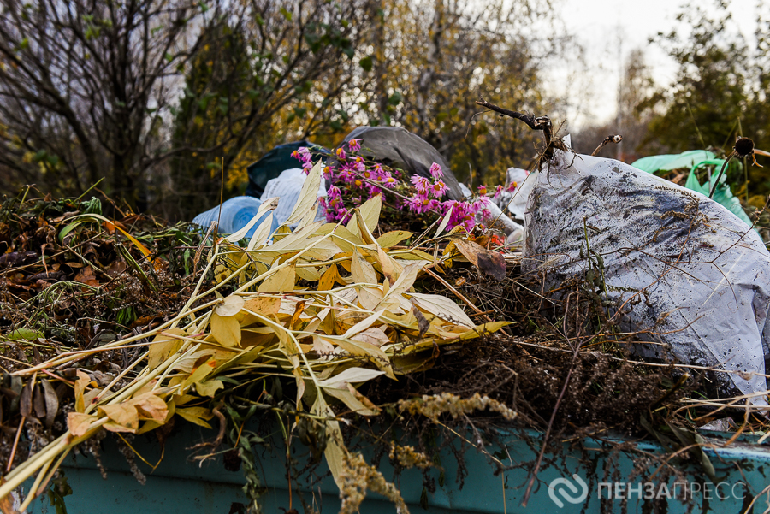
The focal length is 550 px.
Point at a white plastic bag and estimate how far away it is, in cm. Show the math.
Location: (290, 193)
Opposite edges: (262, 193), (325, 194)
Size in the image = √((325 − 262)² + (194 − 193)²) = 63 px
Real size ≈ 19.1 cm
Depth = focal length × real size / size in the image = 550 × 19.1 / 63 = 166.7 cm
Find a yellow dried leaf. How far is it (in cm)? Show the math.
Location: (441, 308)
Opposite edges: (411, 293), (475, 323)
Size in the image = √((475 − 411)² + (323 − 293)²) = 71 px
Real size ≈ 10.4 cm
Depth = focal length × real size / size in the image = 550 × 10.4 / 71 = 80.6 cm
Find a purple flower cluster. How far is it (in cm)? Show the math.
Location: (381, 180)
Opposite edges: (292, 155), (488, 211)
Size in the image = √((488 − 292)² + (211 − 155)²) = 204 px
Real size ≈ 49.9 cm
Depth = focal length × real size / size in the image = 550 × 49.9 / 204 = 134.5 cm
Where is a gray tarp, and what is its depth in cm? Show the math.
Location: (404, 152)
Opposite edges: (354, 130), (459, 185)
Size in the image = √((459 − 354)² + (185 − 130)²) = 119 px
Real size ≈ 32.8 cm
Depth = focal length × real size / size in the image = 550 × 32.8 / 119 = 151.6 cm
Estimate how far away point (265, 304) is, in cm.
80.5
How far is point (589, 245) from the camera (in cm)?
97.4
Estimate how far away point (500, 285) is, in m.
1.012
